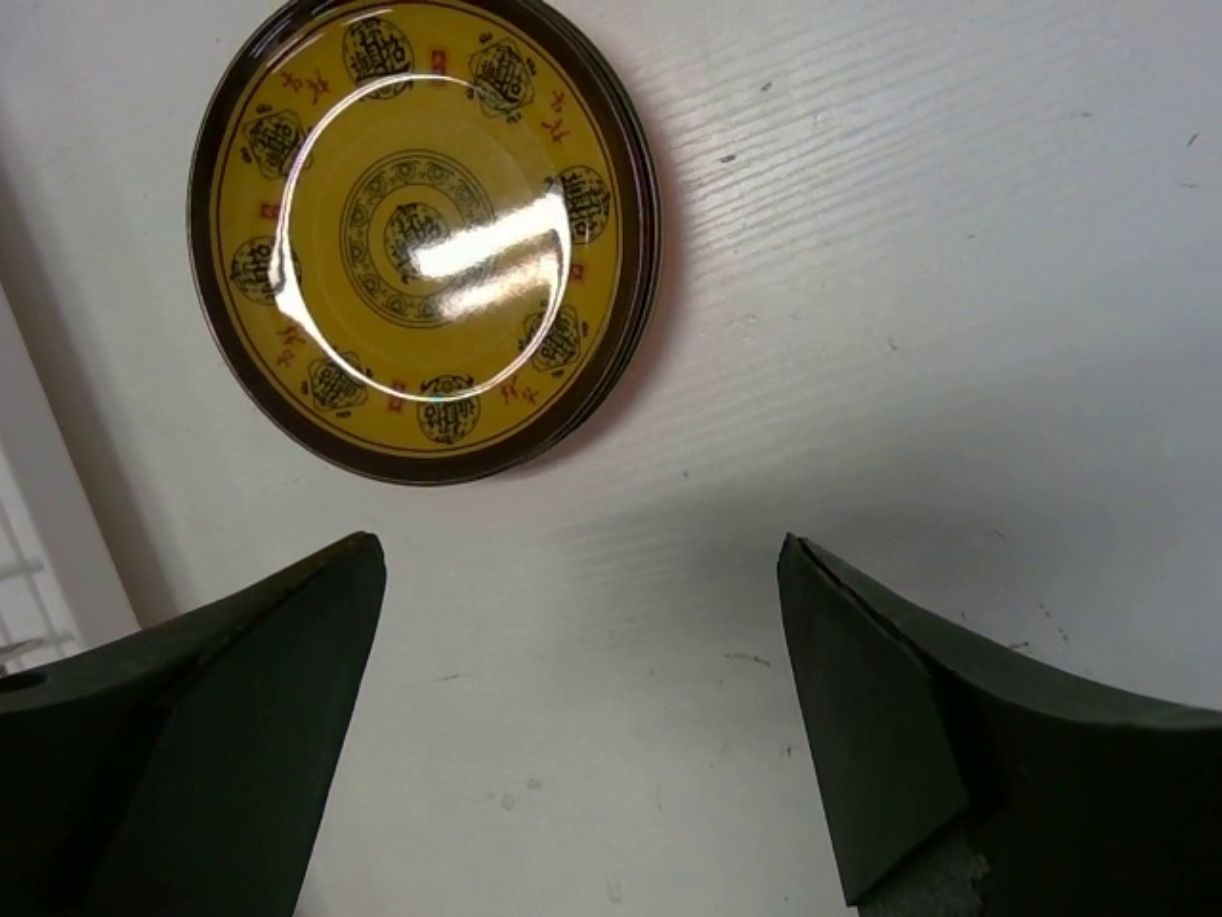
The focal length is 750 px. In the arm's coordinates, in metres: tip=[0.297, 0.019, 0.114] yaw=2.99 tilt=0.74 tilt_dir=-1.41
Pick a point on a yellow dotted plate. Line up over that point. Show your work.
Yellow dotted plate: at (424, 237)
Where the gripper would land: (680, 462)
Offset right in the image ≈ -0.081 m
Offset up in the image ≈ 0.072 m
Image right, in the arm's axes = (cos(yaw), sin(yaw)) = (cos(2.99), sin(2.99)) = (-0.989, 0.151)
Image up, in the arm's axes = (-sin(yaw), cos(yaw)) = (-0.151, -0.989)
Move = offset right * image right + offset up * image up = -0.081 * (-0.989, 0.151) + 0.072 * (-0.151, -0.989) = (0.069, -0.083) m
New position = tip + move = (0.297, 0.019) + (0.069, -0.083) = (0.366, -0.064) m
Length of the move = sqrt(0.069^2 + (-0.083)^2) = 0.108 m
Lined up to begin with (within 0.02 m)? 0.108 >= 0.02, so no
